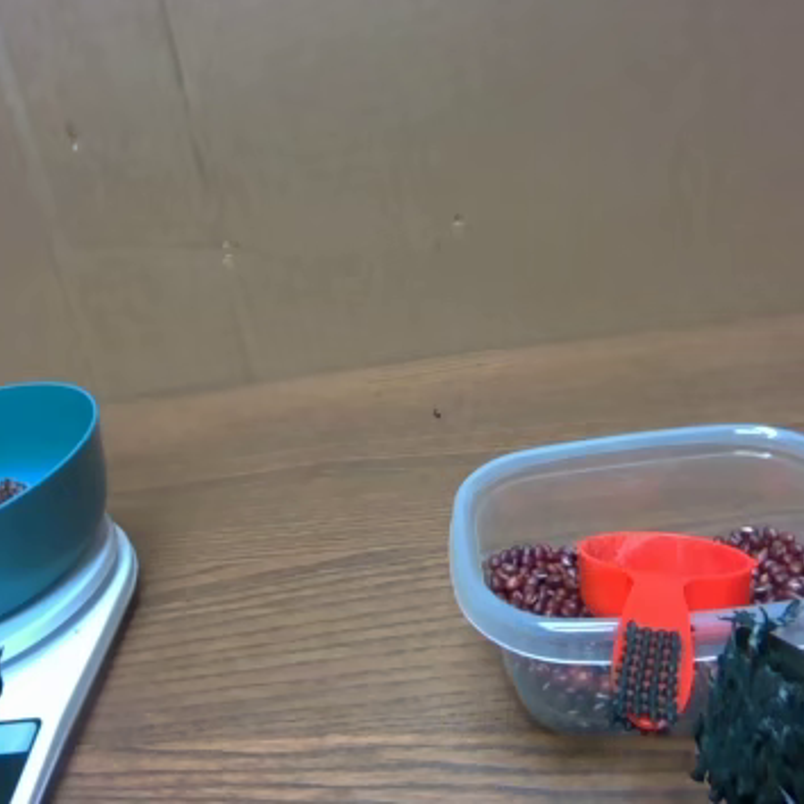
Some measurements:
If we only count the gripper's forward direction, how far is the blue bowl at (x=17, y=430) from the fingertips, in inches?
12.5 in
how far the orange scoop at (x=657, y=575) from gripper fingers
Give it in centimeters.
18.6 cm
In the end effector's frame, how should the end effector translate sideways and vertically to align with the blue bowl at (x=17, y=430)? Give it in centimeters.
left by 20.9 cm, then down by 13.3 cm
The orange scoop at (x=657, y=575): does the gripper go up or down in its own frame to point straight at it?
down
